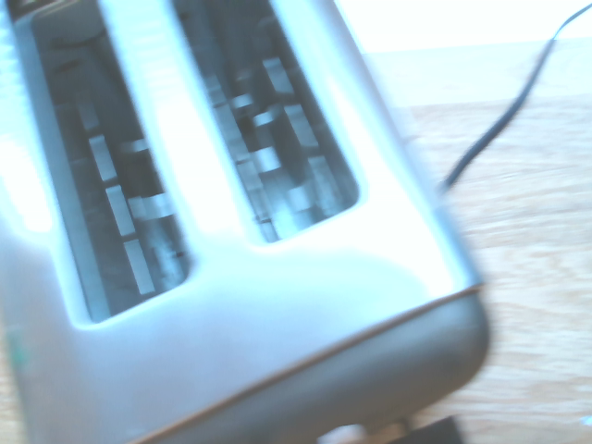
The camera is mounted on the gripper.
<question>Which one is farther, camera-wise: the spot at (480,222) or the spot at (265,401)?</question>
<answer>the spot at (480,222)</answer>
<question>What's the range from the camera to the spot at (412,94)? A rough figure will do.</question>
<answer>approximately 39 cm</answer>
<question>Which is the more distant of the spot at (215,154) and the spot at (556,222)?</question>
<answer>the spot at (556,222)</answer>
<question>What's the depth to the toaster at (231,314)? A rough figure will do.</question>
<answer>approximately 17 cm</answer>
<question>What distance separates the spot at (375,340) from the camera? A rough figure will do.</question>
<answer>approximately 16 cm</answer>
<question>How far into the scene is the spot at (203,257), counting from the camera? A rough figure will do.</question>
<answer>approximately 17 cm</answer>
